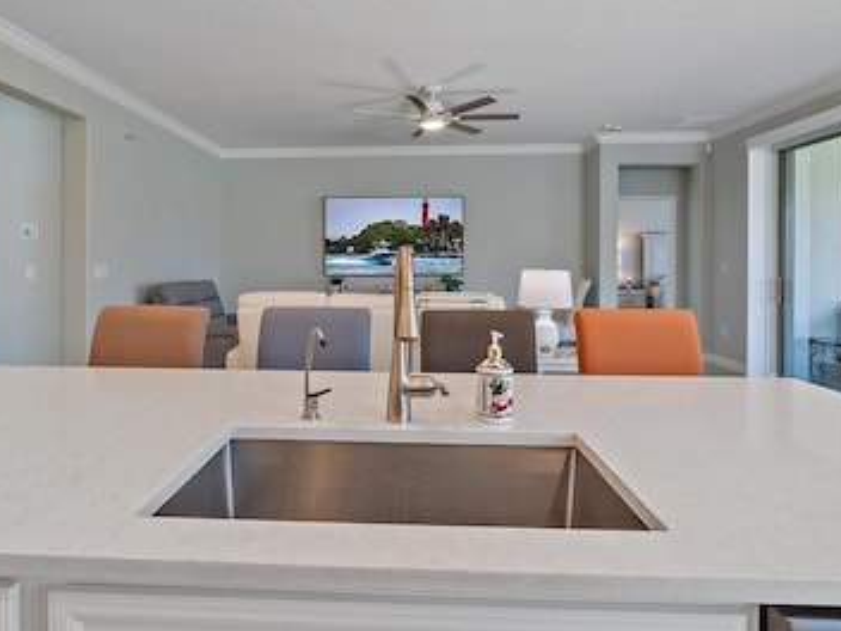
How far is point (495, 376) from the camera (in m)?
1.29
